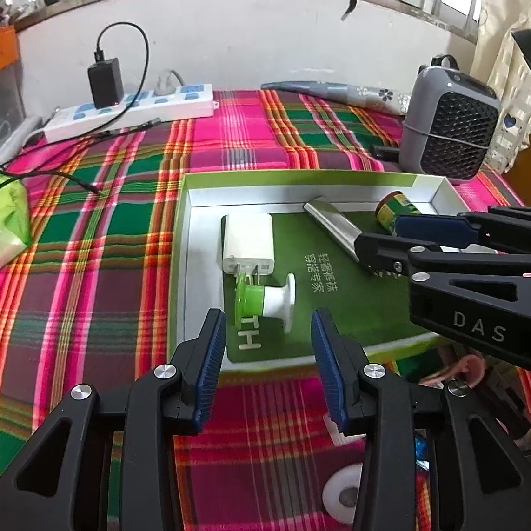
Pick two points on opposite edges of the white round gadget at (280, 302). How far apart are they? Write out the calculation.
Actual span: about 1.7 cm
Endpoints: (263, 301), (294, 303)
Apparent span = sqrt((294 - 263)^2 + (303 - 301)^2) = 31 px
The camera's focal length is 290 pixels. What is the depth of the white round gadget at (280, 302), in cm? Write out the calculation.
Distance = focal length * actual span / apparent span = 290 * 1.7 / 31 = 15.9 cm
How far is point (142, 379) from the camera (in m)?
0.07
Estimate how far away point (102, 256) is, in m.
0.19
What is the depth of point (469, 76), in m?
0.20
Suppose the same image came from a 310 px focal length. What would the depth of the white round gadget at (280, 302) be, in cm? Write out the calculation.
Distance = focal length * actual span / apparent span = 310 * 1.7 / 31 = 17.0 cm
